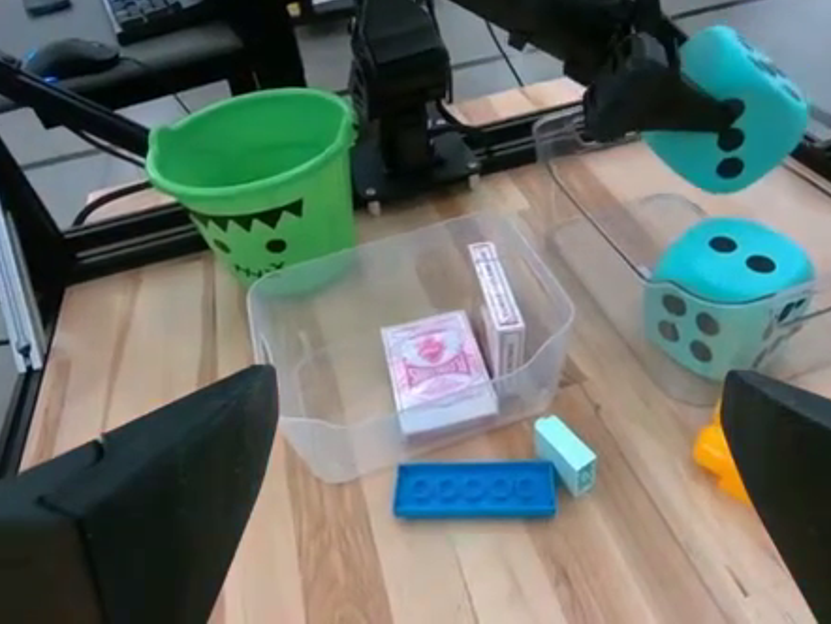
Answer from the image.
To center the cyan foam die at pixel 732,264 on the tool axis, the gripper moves 17 cm to the right and 7 cm down.
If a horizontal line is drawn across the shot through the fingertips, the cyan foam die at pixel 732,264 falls above it.
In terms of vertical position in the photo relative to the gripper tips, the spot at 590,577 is further down.
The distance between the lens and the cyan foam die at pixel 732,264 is 39 cm.
